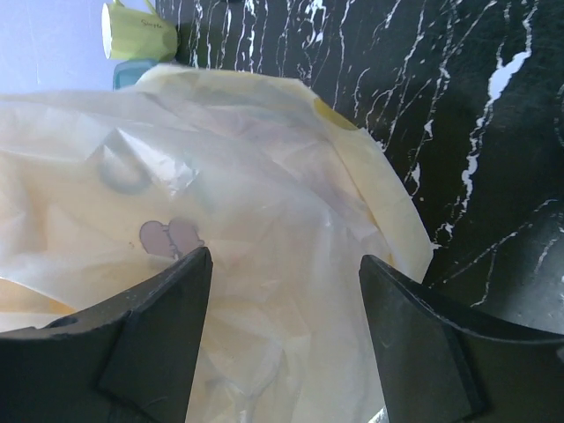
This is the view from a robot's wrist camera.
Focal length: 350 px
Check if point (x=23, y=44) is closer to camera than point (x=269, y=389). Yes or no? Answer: No.
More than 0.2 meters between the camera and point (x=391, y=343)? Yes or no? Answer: No.
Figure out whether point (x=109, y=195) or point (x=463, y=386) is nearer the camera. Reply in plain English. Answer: Going with point (x=463, y=386).
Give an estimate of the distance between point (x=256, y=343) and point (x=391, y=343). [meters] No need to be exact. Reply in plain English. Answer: 0.08 meters
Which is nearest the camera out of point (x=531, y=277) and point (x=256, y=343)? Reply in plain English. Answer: Point (x=256, y=343) is closer to the camera.
